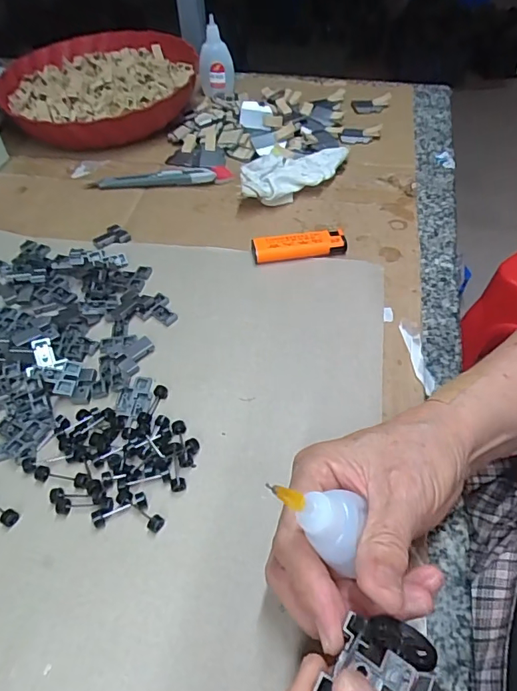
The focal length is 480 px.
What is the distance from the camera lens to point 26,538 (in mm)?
272

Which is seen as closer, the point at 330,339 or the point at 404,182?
the point at 330,339

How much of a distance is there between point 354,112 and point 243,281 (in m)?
0.345

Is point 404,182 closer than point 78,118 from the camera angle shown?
Yes

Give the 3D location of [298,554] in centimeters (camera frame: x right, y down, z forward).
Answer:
(1.7, 8.7, 20.1)

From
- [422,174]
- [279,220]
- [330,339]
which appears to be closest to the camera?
[330,339]

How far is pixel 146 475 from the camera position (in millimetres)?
290

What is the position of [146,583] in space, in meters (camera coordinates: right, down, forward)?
(-0.058, 0.124, 0.253)

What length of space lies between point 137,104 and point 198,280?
0.281 metres

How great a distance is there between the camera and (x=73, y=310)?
38.0 cm

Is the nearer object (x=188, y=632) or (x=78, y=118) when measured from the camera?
(x=188, y=632)

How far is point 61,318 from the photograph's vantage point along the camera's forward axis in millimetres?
374

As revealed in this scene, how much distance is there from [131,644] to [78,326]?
0.735 ft

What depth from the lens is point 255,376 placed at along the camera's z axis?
34.0 cm

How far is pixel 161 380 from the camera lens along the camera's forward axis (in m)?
0.343

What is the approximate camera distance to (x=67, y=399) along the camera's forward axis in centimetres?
33.2

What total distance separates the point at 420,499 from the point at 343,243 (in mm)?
256

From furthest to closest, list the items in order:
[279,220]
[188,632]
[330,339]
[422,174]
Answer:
[422,174] > [279,220] > [330,339] > [188,632]

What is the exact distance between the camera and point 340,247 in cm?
41.5

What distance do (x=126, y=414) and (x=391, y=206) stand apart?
317 millimetres

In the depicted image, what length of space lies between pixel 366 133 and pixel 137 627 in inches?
21.49

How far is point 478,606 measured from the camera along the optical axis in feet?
0.966

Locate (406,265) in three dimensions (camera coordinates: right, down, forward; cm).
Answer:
(12.7, -6.8, 41.1)
